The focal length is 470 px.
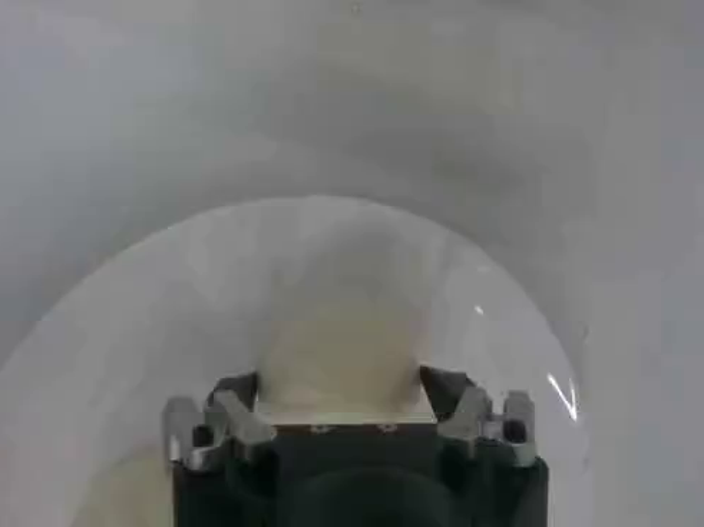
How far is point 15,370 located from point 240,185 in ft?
0.41

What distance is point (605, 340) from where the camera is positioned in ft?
0.88

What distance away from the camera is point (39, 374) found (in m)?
0.19

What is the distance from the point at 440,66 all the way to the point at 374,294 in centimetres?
11.9

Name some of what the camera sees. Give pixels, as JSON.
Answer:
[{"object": "baozi", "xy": [339, 351]}]

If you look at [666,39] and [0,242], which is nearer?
[0,242]

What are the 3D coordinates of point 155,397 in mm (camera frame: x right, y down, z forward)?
(-90, 61, 206)

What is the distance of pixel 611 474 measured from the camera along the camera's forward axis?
270 millimetres

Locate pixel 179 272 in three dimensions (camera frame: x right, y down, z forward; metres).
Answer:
(-0.079, 0.004, 0.209)

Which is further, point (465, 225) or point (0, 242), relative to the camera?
point (465, 225)

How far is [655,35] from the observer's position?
28.2 cm

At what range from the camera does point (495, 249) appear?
0.25 metres

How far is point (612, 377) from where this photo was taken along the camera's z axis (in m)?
0.27

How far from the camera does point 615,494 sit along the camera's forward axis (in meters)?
0.27

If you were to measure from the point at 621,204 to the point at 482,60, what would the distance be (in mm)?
114

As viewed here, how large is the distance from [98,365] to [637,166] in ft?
0.99

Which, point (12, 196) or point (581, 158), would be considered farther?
point (581, 158)

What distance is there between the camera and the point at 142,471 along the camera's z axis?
204 mm
